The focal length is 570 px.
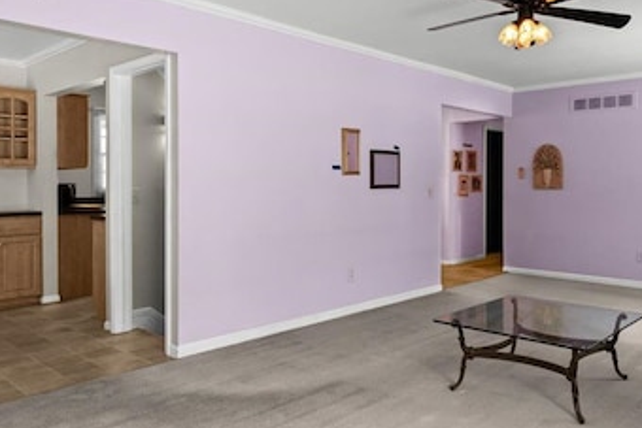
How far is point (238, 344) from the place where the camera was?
4.44m

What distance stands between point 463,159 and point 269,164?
4.66 m

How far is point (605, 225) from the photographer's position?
6212mm

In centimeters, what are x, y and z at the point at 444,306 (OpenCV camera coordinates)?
(120, 88, 539)

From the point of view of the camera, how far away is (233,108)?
4.38 metres

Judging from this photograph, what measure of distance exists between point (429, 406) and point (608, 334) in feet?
3.39

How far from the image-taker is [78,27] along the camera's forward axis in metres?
3.62

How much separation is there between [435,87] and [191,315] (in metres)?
3.45

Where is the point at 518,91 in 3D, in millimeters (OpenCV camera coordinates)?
(2571, -1602, 7012)

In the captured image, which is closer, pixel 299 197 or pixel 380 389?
pixel 380 389

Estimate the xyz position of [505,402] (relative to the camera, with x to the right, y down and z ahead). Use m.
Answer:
(1.01, 1.03, 3.03)

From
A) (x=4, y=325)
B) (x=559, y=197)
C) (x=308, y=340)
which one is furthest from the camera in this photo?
(x=559, y=197)

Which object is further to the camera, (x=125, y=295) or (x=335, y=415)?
(x=125, y=295)

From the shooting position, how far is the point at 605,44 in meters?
4.61

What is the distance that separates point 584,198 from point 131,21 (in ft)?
16.9

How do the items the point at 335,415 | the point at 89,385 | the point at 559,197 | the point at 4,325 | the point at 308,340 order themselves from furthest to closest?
1. the point at 559,197
2. the point at 4,325
3. the point at 308,340
4. the point at 89,385
5. the point at 335,415

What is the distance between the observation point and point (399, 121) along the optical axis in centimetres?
566

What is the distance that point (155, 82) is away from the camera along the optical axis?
526 centimetres

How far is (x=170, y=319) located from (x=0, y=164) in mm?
3028

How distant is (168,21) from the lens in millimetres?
4013

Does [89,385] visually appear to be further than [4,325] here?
No

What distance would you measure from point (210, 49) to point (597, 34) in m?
3.06

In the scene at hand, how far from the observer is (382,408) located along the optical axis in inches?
121
